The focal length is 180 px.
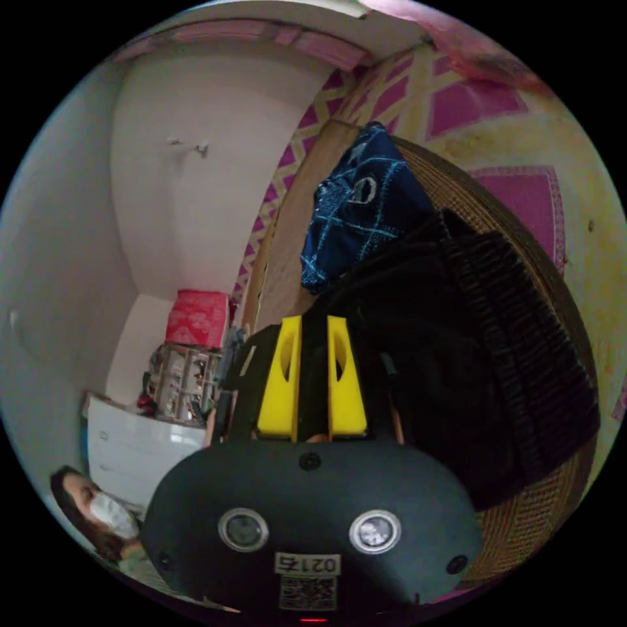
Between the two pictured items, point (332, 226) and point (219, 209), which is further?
point (219, 209)

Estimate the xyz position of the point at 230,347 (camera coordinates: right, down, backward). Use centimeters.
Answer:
(-52.9, 17.3, -107.6)

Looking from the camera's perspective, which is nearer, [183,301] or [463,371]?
[463,371]

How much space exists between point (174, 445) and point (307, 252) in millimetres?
3194

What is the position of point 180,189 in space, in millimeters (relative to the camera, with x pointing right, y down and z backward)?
(-1558, -1493, -1473)

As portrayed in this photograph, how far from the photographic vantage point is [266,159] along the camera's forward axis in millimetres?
1379

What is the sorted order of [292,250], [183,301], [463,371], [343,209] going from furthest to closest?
[183,301] > [292,250] > [343,209] > [463,371]

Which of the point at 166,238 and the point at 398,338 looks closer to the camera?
the point at 398,338

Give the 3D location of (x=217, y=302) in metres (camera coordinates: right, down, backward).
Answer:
(-1.807, -0.300, -3.112)

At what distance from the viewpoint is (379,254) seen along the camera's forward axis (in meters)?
0.24

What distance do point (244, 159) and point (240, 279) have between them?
6.222 feet

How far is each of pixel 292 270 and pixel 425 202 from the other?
22.35 inches

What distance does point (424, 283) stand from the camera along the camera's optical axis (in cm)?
17.0

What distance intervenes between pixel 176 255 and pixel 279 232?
2259mm

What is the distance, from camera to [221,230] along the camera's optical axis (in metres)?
2.08

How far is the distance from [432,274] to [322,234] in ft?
0.95

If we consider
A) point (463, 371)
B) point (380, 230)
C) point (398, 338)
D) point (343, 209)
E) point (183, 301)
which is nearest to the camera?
point (463, 371)

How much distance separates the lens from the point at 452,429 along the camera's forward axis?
109 millimetres

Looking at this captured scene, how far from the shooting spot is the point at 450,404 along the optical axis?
0.384 ft

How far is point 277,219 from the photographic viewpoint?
5.140 feet

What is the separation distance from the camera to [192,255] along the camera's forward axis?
2380 millimetres

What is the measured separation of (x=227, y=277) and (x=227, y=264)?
11.69 inches

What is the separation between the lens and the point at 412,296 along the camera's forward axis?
184 mm
